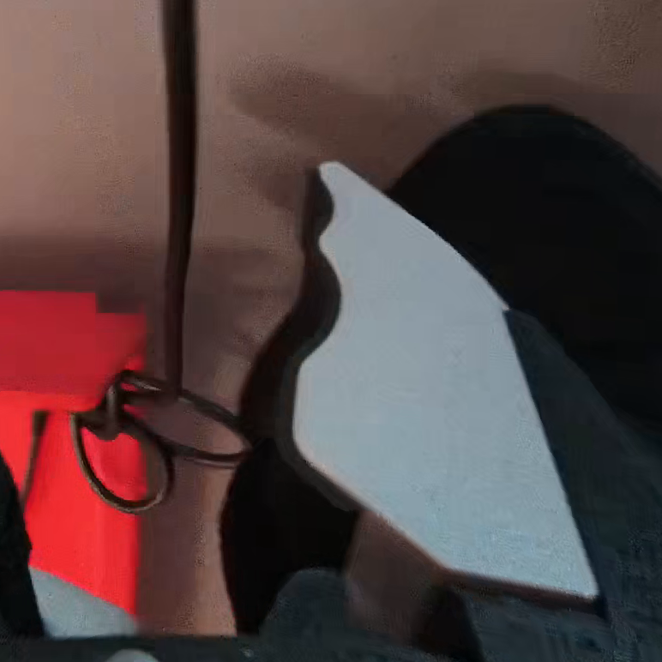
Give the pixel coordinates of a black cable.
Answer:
[184,20]

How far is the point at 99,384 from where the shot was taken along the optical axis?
17.3cm

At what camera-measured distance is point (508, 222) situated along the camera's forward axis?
277 millimetres

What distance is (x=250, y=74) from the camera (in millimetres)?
241

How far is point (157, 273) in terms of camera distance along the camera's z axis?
263 mm

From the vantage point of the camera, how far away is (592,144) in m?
0.27

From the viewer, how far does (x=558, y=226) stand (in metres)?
0.28
